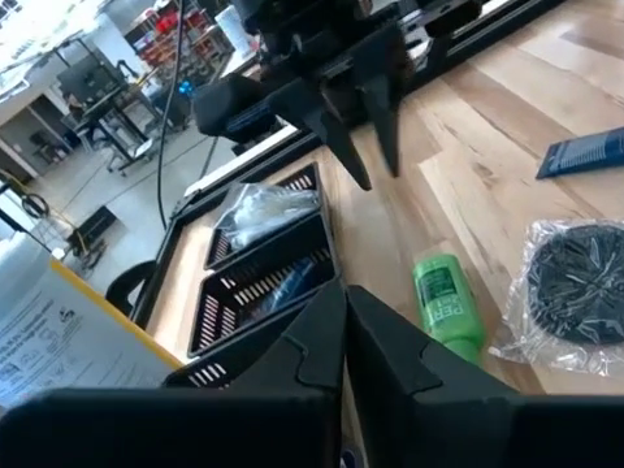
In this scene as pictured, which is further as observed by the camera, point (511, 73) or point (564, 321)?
point (511, 73)

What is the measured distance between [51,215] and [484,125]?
478.9 centimetres

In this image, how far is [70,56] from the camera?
4.73 metres

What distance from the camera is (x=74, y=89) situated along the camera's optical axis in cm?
481.7

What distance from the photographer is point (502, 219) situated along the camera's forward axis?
1.177 feet

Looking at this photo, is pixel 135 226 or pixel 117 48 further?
pixel 117 48

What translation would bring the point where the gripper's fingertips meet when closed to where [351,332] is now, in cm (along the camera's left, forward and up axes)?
(0.0, -2.3, 0.0)

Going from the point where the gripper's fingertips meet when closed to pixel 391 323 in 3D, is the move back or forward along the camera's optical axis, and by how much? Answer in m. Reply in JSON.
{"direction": "back", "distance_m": 0.029}

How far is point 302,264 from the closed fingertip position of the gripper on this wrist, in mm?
316

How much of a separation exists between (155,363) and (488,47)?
60.8cm

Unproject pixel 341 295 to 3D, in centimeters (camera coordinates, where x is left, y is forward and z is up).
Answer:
(-0.7, 9.5, -1.4)

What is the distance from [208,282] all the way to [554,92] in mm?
420

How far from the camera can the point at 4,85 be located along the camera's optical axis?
4526 mm

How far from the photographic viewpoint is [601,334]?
0.24m

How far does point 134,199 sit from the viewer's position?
4.65 m

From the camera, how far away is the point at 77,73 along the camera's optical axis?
15.756 feet

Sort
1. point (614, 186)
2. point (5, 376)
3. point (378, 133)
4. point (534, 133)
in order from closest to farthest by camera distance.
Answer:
1. point (378, 133)
2. point (5, 376)
3. point (614, 186)
4. point (534, 133)

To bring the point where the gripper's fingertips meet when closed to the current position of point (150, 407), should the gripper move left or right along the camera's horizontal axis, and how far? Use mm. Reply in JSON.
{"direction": "left", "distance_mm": 21}

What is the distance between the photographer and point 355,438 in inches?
11.16

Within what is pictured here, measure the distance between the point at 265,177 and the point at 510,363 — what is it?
534 millimetres

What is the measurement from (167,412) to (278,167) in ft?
2.28

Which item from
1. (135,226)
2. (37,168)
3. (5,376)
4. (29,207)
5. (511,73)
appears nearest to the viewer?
(5,376)

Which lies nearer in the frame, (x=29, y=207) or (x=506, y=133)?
(x=506, y=133)

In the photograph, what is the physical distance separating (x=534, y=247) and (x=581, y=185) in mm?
71

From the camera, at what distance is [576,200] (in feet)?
1.08

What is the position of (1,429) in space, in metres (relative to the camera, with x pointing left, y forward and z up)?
(0.025, 0.033, -0.016)

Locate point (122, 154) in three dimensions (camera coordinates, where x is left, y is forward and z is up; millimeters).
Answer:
(2428, 5342, 1025)
